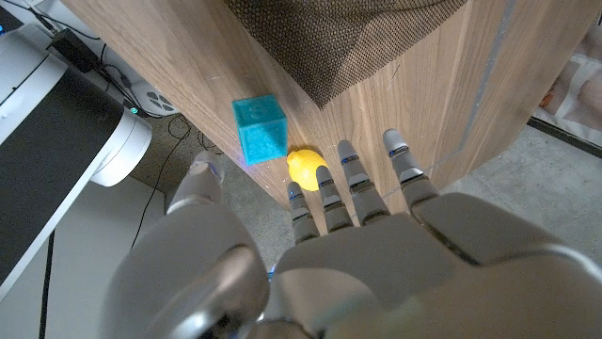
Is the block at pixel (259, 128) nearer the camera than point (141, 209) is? yep
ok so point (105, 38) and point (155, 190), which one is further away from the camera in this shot point (155, 190)
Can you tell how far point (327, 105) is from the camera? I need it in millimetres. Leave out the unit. 320
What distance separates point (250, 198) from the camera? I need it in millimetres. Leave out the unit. 1318
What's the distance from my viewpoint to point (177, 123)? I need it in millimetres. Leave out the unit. 1285
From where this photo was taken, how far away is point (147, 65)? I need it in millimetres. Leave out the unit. 204
